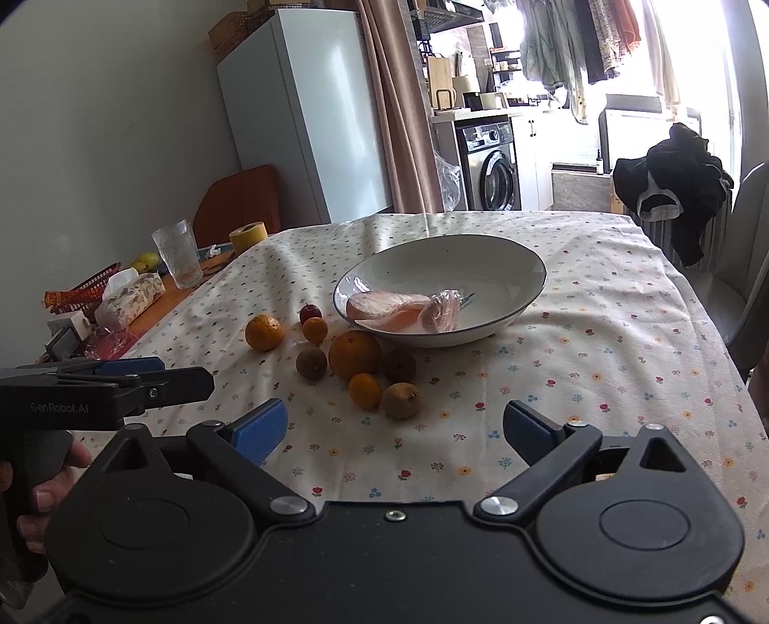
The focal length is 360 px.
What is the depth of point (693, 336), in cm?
23.2
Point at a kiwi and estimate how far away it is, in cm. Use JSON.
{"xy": [311, 363], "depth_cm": 29.6}
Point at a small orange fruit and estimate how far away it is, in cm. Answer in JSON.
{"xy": [263, 330], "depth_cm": 34.3}
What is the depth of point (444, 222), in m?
0.597
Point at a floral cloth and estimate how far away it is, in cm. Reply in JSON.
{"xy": [618, 347], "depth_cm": 25.2}
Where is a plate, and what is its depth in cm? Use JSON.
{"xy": [498, 276], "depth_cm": 36.8}
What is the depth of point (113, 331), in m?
0.452
